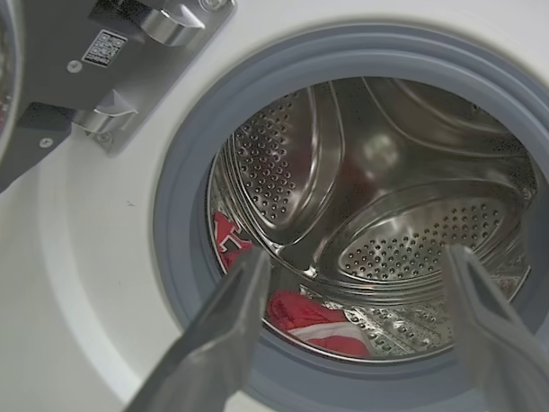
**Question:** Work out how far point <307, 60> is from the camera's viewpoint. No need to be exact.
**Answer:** 12 in

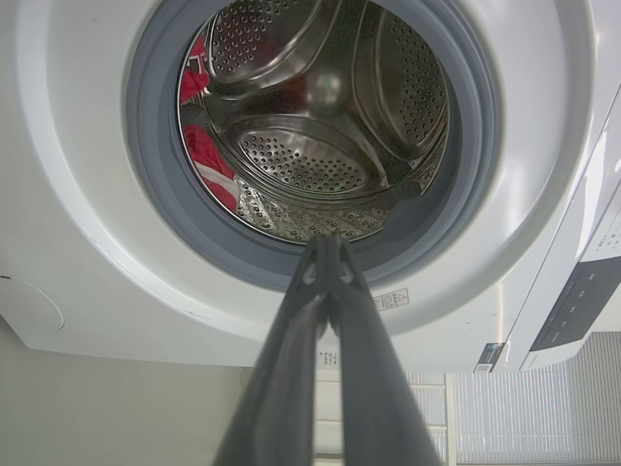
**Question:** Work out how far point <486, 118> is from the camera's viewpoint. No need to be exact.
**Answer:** 10 in

